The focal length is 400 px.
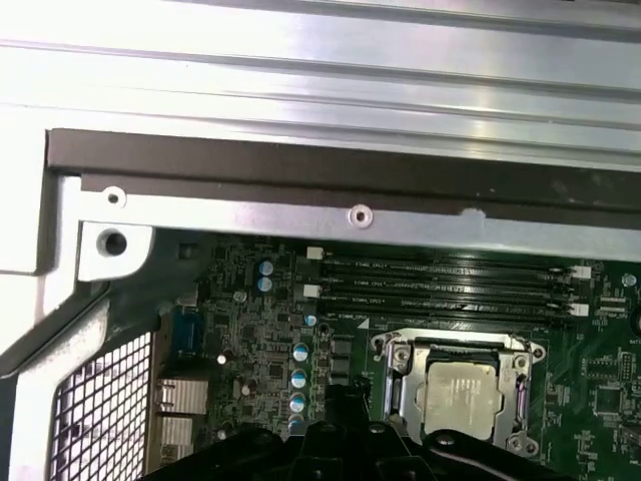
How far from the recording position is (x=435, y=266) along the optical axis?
9.09 inches

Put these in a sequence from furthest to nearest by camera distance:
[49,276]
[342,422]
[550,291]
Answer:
[550,291]
[342,422]
[49,276]

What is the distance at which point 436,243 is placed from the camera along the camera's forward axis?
8.1 cm

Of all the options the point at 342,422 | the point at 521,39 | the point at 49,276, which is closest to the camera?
the point at 49,276

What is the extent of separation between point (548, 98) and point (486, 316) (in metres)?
0.14

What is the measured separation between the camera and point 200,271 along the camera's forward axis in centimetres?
17.5

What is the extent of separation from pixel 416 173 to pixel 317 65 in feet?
0.64

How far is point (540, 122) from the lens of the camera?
0.25 metres

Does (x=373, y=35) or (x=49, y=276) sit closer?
(x=49, y=276)

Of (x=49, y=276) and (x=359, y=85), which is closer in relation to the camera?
(x=49, y=276)

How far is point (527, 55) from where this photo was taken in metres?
0.25

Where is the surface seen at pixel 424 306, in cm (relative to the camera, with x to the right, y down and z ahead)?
(6.1, 3.5, 23.1)

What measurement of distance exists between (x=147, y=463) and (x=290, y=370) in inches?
3.35

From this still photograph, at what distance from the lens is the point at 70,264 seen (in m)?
0.08

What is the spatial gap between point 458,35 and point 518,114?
6.3 centimetres

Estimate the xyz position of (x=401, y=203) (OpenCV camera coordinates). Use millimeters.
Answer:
(17, -9, 81)

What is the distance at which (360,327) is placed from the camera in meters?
0.23

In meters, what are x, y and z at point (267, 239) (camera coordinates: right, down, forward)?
(-0.030, -0.003, 0.231)

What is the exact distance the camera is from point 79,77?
244mm

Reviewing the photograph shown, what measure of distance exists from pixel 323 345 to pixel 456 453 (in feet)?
0.43

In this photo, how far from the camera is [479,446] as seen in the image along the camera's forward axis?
0.10 meters

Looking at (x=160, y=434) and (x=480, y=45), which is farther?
(x=480, y=45)

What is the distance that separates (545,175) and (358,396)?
0.10 metres
